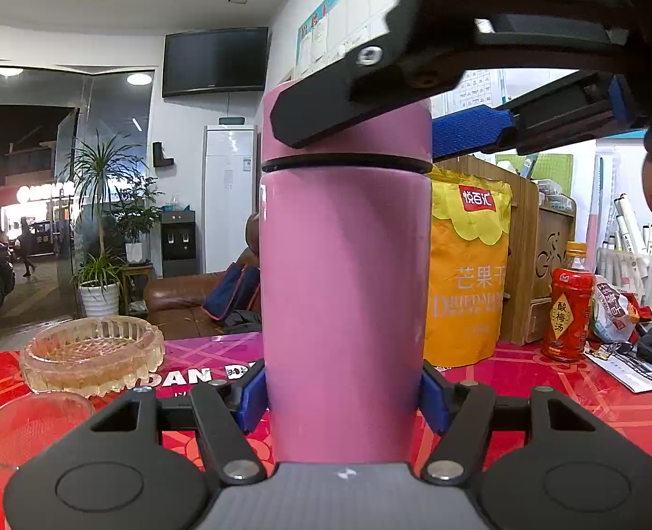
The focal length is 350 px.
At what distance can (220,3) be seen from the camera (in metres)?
2.882

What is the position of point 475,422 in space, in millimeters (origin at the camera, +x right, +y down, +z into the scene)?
(34, 37, 70)

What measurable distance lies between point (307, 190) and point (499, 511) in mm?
90

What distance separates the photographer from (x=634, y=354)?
0.373 m

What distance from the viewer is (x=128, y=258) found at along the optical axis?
3.150 meters

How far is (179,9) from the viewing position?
2905mm

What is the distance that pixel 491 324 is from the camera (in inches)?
16.93

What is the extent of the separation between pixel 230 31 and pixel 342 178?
4.245 m

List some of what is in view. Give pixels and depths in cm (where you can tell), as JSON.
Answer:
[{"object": "pink bottle", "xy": [344, 289], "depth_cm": 9.9}, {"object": "yellow snack bag", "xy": [465, 275], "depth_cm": 40.6}, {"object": "pink cap", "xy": [344, 140], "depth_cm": 9.2}, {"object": "red drink bottle", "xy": [570, 307], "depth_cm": 38.8}, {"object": "clear glass cup", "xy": [23, 433]}, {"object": "glass ashtray", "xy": [93, 354]}]

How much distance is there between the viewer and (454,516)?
0.043 meters

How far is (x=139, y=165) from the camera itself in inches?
128.96

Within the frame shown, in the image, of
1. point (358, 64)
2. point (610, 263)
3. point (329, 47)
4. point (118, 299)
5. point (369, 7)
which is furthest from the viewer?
point (118, 299)

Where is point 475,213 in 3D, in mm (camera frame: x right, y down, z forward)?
(186, -65, 404)

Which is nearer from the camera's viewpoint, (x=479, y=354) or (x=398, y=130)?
(x=398, y=130)

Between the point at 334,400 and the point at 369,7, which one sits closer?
the point at 334,400

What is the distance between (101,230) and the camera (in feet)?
9.842

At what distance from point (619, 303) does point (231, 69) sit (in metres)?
3.969

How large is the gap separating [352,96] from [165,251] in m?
3.655
